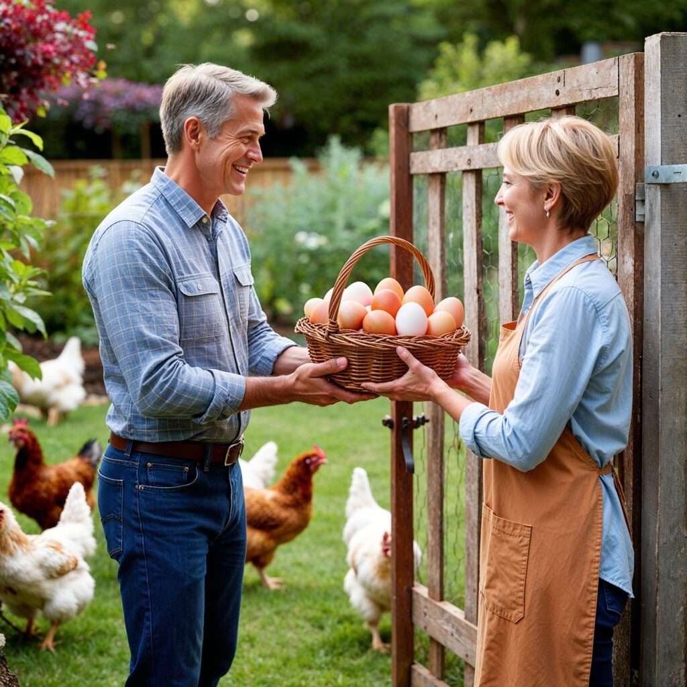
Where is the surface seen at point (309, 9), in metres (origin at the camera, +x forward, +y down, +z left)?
(21.94, -8.18, 0.83)

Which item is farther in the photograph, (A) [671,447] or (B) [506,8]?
(B) [506,8]

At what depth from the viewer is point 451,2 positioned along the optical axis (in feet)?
73.2

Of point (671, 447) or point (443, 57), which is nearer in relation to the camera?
point (671, 447)

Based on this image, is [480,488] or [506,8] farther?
[506,8]

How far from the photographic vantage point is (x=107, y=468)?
2389 mm

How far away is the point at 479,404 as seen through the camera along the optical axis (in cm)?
207

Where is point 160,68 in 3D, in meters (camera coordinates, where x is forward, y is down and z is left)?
(20.67, -6.36, 4.22)

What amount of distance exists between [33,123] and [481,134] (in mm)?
11505

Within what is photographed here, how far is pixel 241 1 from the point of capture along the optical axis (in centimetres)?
2164

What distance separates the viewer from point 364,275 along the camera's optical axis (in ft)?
30.9

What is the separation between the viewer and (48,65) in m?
3.82

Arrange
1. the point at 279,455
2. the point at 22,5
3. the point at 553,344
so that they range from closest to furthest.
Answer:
the point at 553,344 → the point at 22,5 → the point at 279,455

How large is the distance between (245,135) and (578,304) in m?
1.03

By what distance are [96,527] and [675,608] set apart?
3913 millimetres

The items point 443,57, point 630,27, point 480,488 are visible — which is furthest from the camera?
point 630,27

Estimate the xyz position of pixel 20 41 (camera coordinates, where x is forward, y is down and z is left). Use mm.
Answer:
(3699, -1247, 1336)

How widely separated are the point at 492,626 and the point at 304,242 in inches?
301

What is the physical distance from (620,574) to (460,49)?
15262mm

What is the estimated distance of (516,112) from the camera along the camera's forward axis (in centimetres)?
263

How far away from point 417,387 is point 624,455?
0.57 m

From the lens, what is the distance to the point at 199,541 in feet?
7.79

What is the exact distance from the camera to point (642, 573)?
227cm
